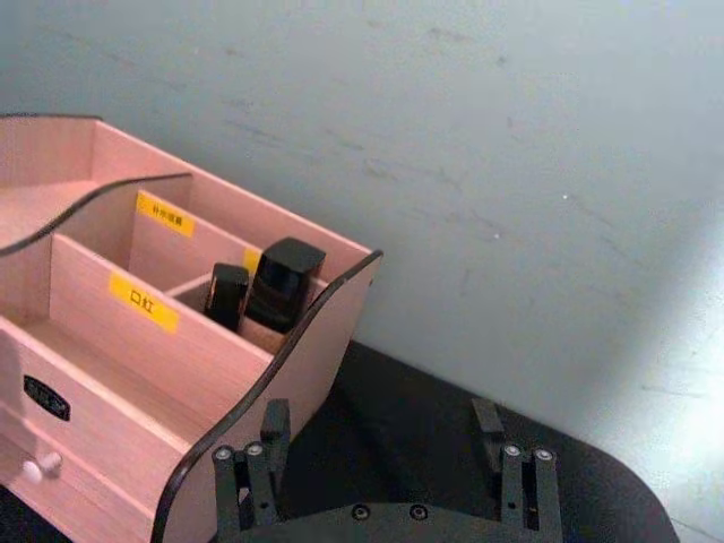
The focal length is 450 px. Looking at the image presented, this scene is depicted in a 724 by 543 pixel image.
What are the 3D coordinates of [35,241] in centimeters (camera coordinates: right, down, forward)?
(-18.5, -1.7, 25.3)

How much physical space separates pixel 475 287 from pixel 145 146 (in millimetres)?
308

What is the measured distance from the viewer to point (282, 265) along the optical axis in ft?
0.75

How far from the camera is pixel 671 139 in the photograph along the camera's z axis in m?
0.33

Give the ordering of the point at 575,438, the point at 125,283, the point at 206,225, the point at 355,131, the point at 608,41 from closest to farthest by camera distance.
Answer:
the point at 125,283 → the point at 206,225 → the point at 608,41 → the point at 355,131 → the point at 575,438

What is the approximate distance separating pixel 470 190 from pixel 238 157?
0.22m

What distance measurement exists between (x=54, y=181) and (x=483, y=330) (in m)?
0.40

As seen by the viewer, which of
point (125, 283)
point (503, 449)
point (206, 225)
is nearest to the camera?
point (503, 449)

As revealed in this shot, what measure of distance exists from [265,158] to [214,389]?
9.80 inches

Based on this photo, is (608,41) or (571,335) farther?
(571,335)

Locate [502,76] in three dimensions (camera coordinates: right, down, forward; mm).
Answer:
(112, -152, 345)

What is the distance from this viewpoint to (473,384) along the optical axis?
442 millimetres

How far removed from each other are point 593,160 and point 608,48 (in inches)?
3.14

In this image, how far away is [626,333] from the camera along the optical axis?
386mm

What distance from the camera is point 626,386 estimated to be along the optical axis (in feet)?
1.31

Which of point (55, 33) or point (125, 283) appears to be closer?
point (125, 283)

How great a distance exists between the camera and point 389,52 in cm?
36.1

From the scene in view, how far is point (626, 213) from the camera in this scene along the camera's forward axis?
35.4 cm

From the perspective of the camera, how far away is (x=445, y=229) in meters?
0.40

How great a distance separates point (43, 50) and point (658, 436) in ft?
2.32

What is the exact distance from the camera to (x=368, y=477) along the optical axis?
0.31 m

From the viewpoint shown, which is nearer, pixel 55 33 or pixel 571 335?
pixel 571 335

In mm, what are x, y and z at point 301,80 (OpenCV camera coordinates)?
(-51, -167, 389)
